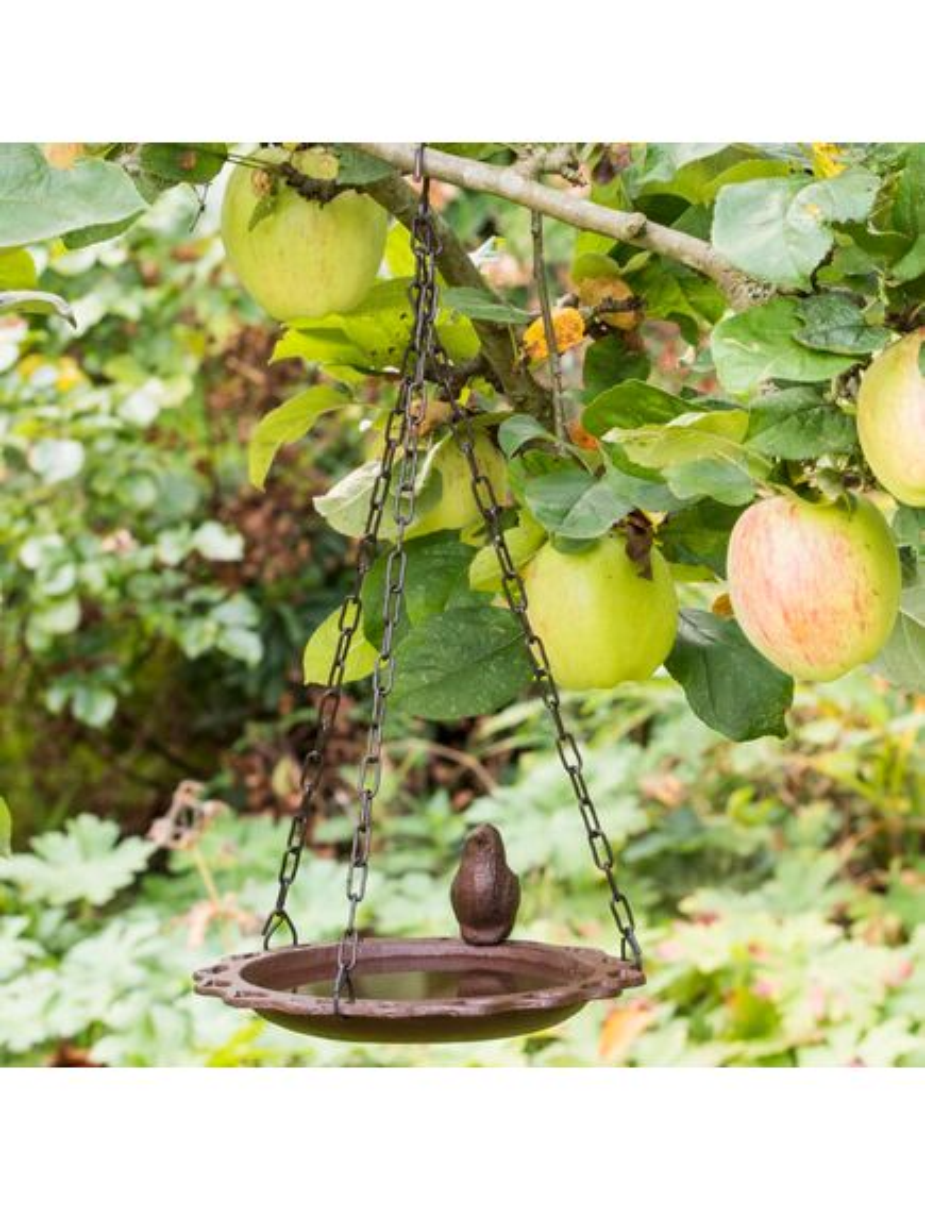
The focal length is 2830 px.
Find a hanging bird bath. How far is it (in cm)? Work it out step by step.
Position in the image: (481, 883)
Endpoints: (417, 169), (424, 1036)
Size in the image = sqrt((424 - 417)^2 + (1036 - 169)^2) = 867 px
Real size ≈ 44.5 cm
Distance = focal length * real size / size in the image = 2830 * 44.5 / 867 = 145.3 cm
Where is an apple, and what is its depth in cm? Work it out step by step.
Position in the image: (815, 583)
Endpoints: (777, 496), (851, 666)
Size in the image = sqrt((851 - 777)^2 + (666 - 496)^2) = 185 px
Real size ≈ 8.4 cm
Distance = focal length * real size / size in the image = 2830 * 8.4 / 185 = 128.5 cm
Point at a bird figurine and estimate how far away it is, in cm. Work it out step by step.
Position in the image: (485, 889)
Endpoints: (483, 824), (485, 945)
Size in the image = sqrt((485 - 483)^2 + (945 - 824)^2) = 121 px
Real size ≈ 6.3 cm
Distance = focal length * real size / size in the image = 2830 * 6.3 / 121 = 147.3 cm
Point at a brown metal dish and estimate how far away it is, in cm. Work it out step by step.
Position in the image: (419, 989)
Endpoints: (198, 989), (641, 981)
Size in the image = sqrt((641 - 198)^2 + (989 - 981)^2) = 443 px
Real size ≈ 22.1 cm
Distance = focal length * real size / size in the image = 2830 * 22.1 / 443 = 141.2 cm
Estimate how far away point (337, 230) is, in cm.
147.2
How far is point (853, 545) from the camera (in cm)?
127.7
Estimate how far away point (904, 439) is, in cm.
121.8
